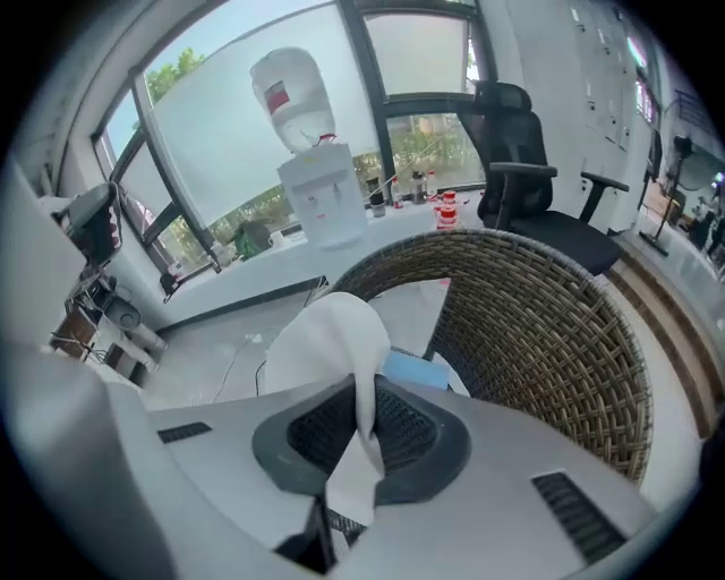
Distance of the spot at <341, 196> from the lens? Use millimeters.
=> 662mm
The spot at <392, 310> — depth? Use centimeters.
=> 99.2cm
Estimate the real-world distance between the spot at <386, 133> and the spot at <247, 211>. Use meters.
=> 1.199m
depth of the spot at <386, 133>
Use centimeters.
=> 85.3cm
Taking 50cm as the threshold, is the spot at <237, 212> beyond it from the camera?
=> yes
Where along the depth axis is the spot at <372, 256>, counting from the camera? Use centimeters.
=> 33.0cm
